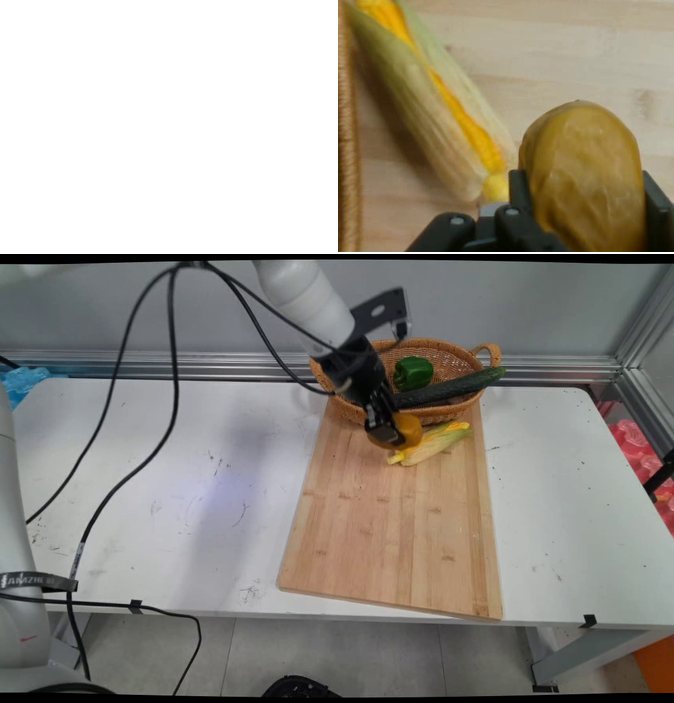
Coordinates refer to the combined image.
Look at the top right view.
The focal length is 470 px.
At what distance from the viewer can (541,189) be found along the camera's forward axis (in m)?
0.156

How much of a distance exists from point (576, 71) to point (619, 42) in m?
0.041

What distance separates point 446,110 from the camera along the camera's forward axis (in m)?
0.299

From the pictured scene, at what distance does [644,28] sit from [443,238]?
0.291 meters

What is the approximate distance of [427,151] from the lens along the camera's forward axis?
311mm

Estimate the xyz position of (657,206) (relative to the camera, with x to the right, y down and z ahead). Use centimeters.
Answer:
(4.6, 2.5, 14.9)

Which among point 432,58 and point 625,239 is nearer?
point 625,239

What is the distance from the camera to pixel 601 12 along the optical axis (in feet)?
1.216

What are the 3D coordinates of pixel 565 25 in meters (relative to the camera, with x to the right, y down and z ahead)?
(0.046, -0.078, 0.369)

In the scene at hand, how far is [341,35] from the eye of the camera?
0.958 feet

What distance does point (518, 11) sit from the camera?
1.226 ft

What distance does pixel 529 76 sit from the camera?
0.359 meters

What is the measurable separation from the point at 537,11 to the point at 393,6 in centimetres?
11.1

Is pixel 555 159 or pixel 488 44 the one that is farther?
pixel 488 44

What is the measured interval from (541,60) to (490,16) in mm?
55

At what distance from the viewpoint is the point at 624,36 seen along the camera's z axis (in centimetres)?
36.5

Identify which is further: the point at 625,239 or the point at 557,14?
the point at 557,14

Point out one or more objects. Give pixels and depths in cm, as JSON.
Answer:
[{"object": "yellow-brown potato", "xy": [585, 179], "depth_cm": 15.5}, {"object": "wooden cutting board", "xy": [602, 39], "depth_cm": 36.5}]
